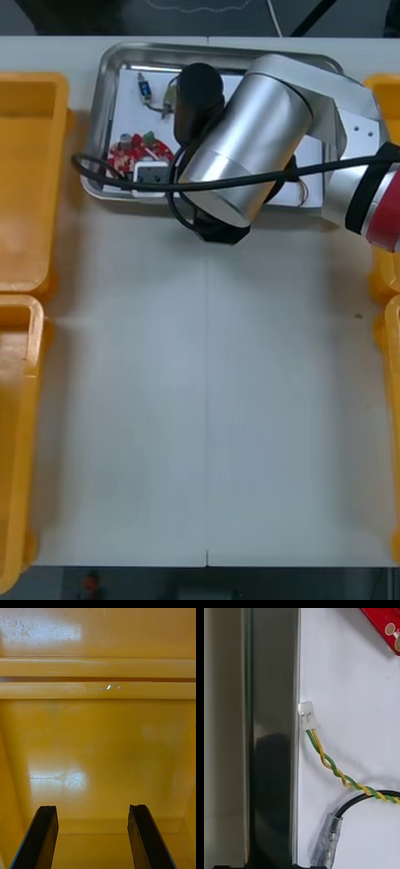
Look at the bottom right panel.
**Looking at this photo, would you say point column 309, row 790 is nearer to the camera than point column 216, row 646?
A) Yes B) No**
B

**How far into the scene is point column 225, row 641, counting from the camera?
A) 2.7 inches B) 6.3 inches C) 9.7 inches D) 4.1 inches**
D

**At what distance from the camera does point column 206, row 824 appear?
A) 15.5 inches B) 4.8 inches C) 8.6 inches D) 27.7 inches**
B

**Roughly how far is point column 340, row 847 from point column 216, row 646 in the actual scene?
A) 1.8 inches B) 6.9 inches C) 3.6 inches**
C

**What's the distance from my viewpoint to point column 204, row 621?
A) 3.9 inches B) 2.7 inches C) 5.7 inches D) 8.2 inches**
A

**Find the distance between point column 340, row 847 and the camera.
A) 5.8 inches B) 9.5 inches C) 3.5 inches**
A

